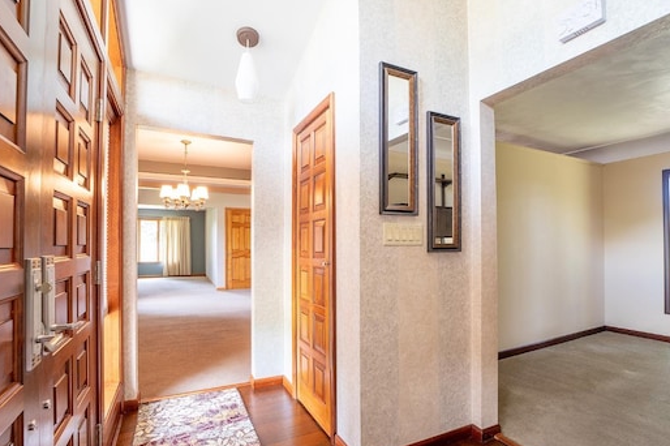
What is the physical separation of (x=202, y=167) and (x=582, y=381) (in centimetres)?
624

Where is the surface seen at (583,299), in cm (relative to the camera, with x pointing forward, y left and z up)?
(427, -333, -102)

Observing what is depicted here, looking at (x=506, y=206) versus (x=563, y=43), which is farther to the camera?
(x=506, y=206)

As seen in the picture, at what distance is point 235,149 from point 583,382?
497 centimetres

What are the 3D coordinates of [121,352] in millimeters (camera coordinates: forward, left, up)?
(2530, 1529, -943)

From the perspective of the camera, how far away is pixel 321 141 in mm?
2379

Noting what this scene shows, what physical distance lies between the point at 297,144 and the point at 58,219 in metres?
1.88

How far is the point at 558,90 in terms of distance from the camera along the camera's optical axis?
9.98 feet

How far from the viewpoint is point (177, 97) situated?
284 centimetres

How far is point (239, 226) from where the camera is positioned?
991 cm

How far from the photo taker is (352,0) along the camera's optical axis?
6.36ft

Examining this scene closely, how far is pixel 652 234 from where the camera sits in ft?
13.6

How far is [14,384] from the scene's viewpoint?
861 mm

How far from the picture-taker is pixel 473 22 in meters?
2.19

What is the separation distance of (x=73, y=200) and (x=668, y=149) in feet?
19.6

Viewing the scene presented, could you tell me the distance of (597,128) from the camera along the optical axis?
3.95 metres

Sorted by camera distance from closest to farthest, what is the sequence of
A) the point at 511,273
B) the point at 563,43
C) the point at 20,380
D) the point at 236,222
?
the point at 20,380 → the point at 563,43 → the point at 511,273 → the point at 236,222

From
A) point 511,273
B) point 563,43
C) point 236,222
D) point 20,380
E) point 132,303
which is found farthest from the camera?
point 236,222

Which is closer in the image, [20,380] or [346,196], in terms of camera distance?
[20,380]

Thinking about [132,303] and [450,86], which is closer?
[450,86]

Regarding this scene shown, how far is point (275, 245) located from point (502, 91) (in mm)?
2132

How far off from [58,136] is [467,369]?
2.33 m

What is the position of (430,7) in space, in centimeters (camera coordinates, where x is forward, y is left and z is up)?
(209, -60, 133)
